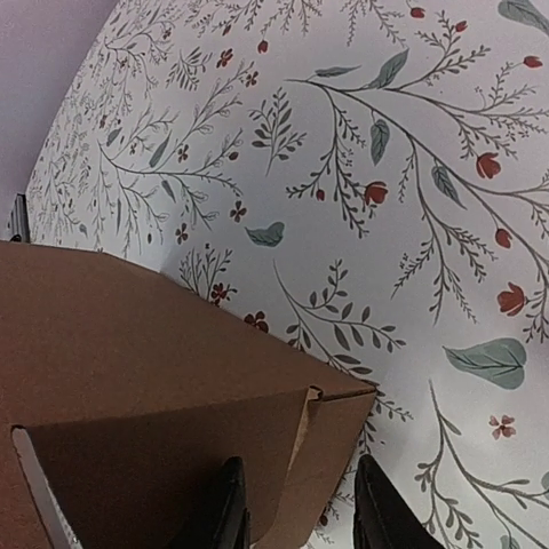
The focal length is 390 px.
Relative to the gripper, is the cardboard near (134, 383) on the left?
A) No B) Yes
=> B
